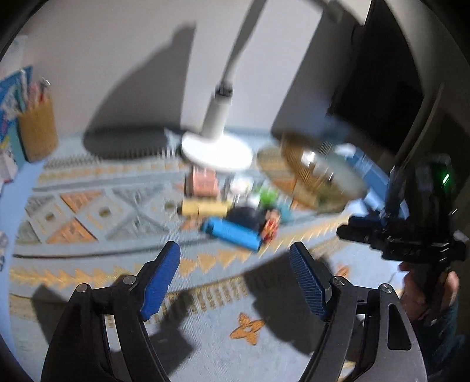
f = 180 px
> Toward which side of the frame must the blue block at (231, 234) be moved to get to the round woven basket at (311, 174)? Say left or right.
right
> Pretend the robot grabs the round woven basket at (311, 174) and brings it to the yellow block at (204, 207). Does the gripper carry it left or right in the frame?
left
> Which direction in the image, down or up, should the round woven basket at (311, 174) be moved toward the blue block at (231, 234)?
down
